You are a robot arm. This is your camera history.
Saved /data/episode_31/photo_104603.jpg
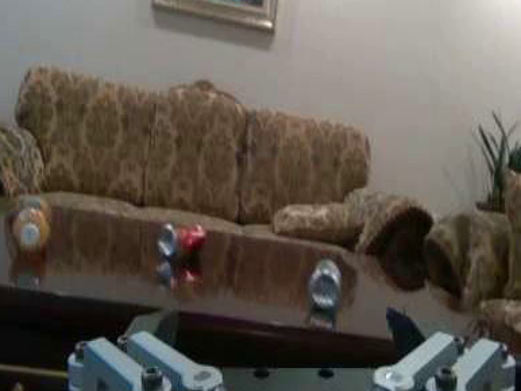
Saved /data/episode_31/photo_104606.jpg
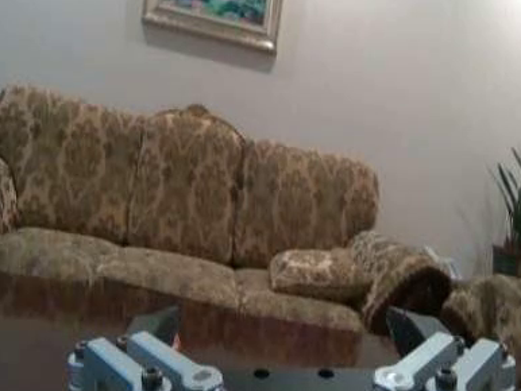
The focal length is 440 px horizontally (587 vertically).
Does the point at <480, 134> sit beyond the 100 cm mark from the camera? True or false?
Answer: true
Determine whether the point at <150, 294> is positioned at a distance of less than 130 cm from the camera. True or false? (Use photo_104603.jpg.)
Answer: true
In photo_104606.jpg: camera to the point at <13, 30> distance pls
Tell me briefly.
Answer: Roughly 243 cm.
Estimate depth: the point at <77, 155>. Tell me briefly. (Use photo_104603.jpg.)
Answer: Maybe 240 cm.
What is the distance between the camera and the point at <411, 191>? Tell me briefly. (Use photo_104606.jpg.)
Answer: It's roughly 274 cm from the lens.
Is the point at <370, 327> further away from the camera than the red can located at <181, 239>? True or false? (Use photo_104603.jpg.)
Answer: false
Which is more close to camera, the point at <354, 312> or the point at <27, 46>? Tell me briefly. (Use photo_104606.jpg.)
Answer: Should be the point at <354, 312>.
